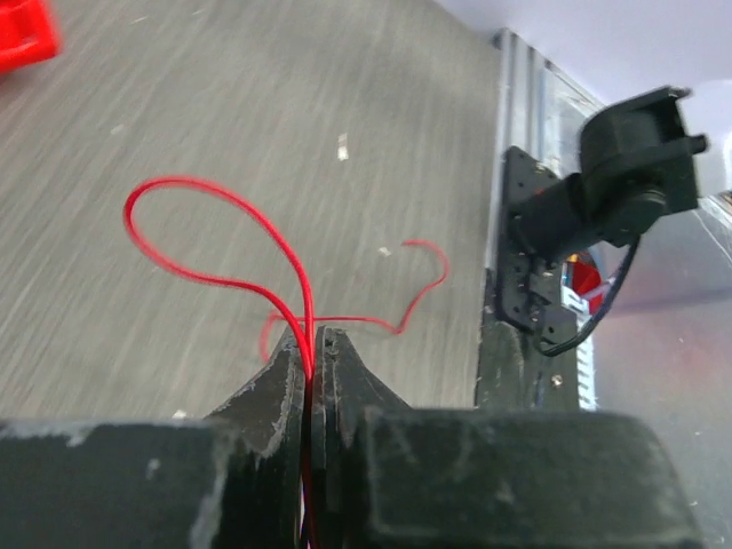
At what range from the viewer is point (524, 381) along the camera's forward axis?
396 millimetres

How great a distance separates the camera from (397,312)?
35.1cm

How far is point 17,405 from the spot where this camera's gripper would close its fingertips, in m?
0.158

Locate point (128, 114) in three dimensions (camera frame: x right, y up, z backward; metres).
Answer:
(-0.147, 0.099, -0.293)

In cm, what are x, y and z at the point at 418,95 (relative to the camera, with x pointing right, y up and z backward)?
(4.8, 16.8, -46.9)

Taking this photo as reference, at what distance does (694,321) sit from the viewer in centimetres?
58.5

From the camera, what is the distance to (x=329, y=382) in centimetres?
9.6

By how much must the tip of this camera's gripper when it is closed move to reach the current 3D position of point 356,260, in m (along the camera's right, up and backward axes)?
(0.007, 0.029, -0.200)

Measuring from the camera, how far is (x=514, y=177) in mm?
483

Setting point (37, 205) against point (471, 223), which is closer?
point (37, 205)

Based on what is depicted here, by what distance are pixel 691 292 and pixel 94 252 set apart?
63.8 cm

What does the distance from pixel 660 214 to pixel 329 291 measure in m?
0.238

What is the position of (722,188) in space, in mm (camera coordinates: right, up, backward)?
(233, 57, -342)

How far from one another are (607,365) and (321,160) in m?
0.314

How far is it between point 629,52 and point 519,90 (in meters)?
0.161

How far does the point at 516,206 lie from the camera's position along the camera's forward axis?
462mm

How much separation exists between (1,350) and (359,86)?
332mm

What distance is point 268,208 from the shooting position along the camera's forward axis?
1.064 ft

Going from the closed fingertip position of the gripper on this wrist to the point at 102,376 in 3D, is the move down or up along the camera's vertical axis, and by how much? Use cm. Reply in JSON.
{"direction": "down", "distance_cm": 3.1}

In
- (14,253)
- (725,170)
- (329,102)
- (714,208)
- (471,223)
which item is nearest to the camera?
(14,253)

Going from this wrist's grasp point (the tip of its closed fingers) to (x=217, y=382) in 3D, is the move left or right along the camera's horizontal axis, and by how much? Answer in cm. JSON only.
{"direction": "left", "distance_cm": 6.5}

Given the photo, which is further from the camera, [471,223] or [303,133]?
[471,223]

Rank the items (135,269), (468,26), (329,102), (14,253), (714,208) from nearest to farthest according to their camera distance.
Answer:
(14,253), (135,269), (329,102), (468,26), (714,208)

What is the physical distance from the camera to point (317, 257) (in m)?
0.331

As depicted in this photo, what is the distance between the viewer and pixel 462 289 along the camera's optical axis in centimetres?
39.7

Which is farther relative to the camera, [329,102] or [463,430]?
[329,102]

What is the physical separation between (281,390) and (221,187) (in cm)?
24.4
